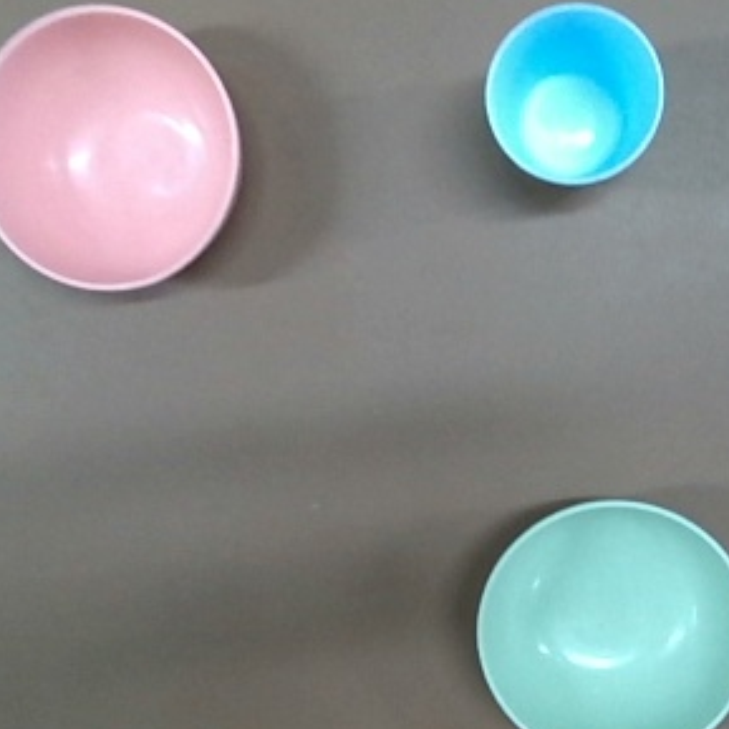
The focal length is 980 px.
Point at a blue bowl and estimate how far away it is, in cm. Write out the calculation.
Location: (571, 79)
Edges: (485, 94), (662, 94)
Apparent span = 662 - 485 = 177 px
Actual span ≈ 8.1 cm
Distance = focal length * actual span / apparent span = 980 * 8.1 / 177 = 44.8 cm
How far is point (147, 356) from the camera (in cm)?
53.3
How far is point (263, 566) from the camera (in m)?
0.541
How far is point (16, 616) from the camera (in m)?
0.554
